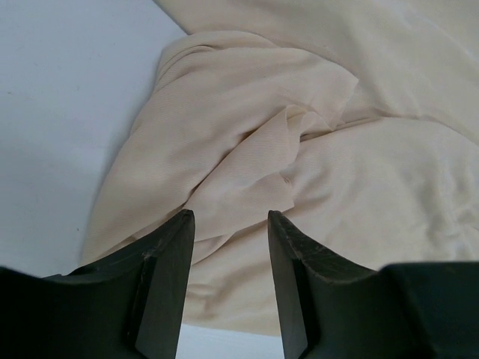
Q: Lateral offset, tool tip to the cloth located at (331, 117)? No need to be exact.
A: Probably 0.07 meters right.
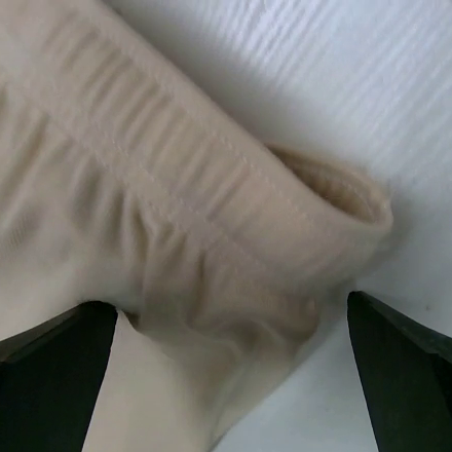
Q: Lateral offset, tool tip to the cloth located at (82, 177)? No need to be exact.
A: Probably 0.05 meters left.
